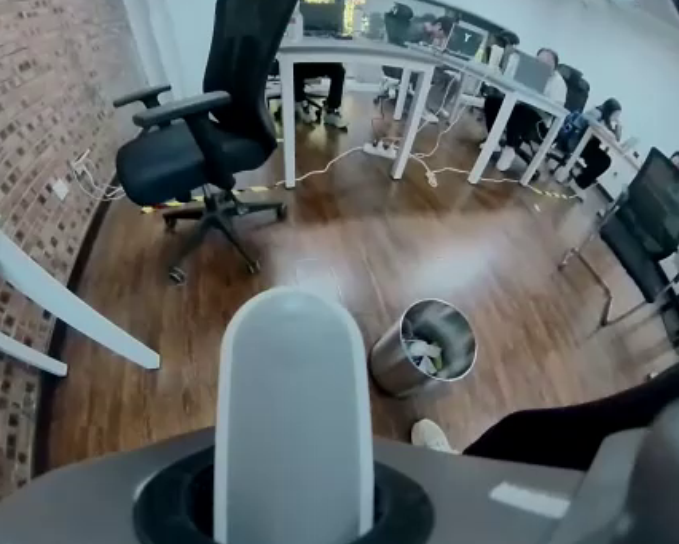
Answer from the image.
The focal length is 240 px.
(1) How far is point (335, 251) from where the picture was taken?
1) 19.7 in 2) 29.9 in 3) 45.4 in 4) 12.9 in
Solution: 3
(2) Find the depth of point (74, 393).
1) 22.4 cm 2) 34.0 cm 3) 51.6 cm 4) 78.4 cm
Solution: 3
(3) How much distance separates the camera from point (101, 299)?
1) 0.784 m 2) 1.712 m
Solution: 1
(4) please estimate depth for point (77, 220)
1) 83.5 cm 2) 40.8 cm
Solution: 1
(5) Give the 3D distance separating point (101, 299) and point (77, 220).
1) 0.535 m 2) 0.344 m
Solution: 1
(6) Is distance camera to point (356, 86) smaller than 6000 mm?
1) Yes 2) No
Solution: 1
